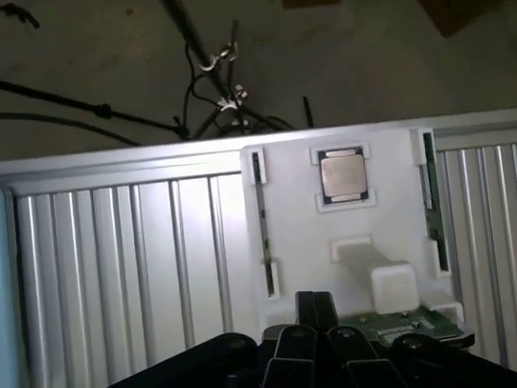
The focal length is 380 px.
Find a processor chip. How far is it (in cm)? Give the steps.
Position in the image: (343, 168)
Opposite edges: (340, 149), (346, 201)
Size in the image = sqrt((346 - 340)**2 + (201 - 149)**2) = 52 px
Actual size ~ 5.2 cm
Depth = focal length * actual size / size in the image = 380 * 5.2 / 52 = 38.0 cm
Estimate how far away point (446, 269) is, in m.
0.359
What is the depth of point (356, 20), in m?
1.283
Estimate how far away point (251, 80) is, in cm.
124.5
